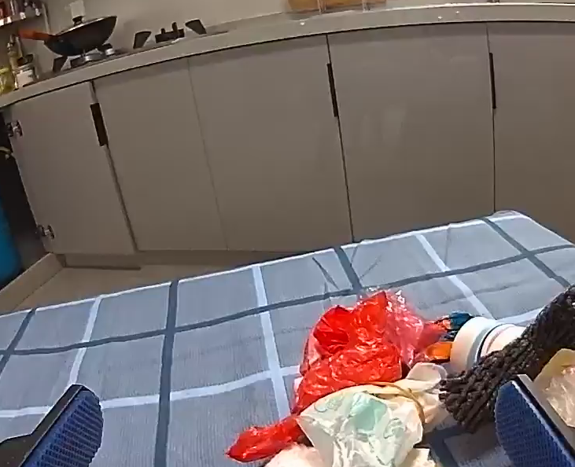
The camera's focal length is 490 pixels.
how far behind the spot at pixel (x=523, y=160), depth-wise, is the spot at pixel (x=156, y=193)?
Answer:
15.9 in
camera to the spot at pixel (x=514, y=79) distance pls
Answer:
43.7 in
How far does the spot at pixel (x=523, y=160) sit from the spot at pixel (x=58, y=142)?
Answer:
60.6 in
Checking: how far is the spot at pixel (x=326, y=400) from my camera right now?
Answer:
10.2 in
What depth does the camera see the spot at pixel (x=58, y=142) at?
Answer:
63.9 in
